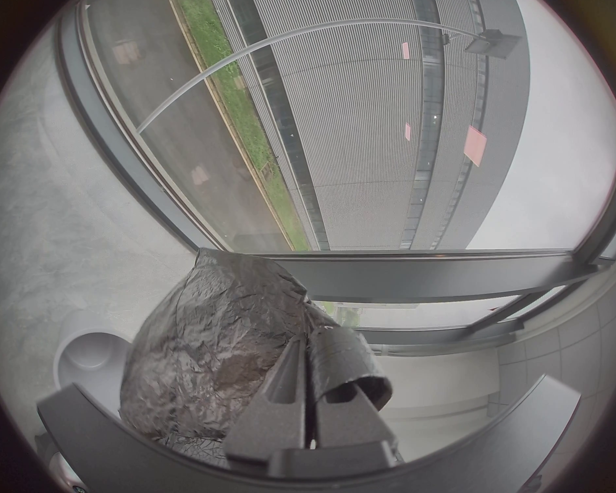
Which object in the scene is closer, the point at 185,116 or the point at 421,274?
the point at 185,116

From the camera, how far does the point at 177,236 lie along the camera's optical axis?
537 mm

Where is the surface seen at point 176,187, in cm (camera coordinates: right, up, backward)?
(-42.5, 19.4, -44.6)

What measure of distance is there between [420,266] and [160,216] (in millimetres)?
902

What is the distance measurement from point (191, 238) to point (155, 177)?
26.4cm

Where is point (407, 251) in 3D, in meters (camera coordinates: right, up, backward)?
(0.357, -0.018, -0.563)

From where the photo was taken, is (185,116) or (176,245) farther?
(176,245)

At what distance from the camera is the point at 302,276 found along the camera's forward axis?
0.591 metres

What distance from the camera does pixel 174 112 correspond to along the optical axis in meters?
0.320

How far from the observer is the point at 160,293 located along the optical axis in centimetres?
46.0

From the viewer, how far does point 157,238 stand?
1.514 feet

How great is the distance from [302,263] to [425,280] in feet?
1.413

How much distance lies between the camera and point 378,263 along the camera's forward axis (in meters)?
0.551

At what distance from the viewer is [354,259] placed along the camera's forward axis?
22.84 inches

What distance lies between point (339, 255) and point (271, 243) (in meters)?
0.293

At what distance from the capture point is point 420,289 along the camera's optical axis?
0.475 meters

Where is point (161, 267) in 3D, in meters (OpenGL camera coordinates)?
(-0.511, -0.072, -0.475)

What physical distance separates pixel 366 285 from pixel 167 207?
2.339 feet

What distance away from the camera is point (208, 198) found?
1.879 feet

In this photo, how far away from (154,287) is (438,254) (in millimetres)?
989
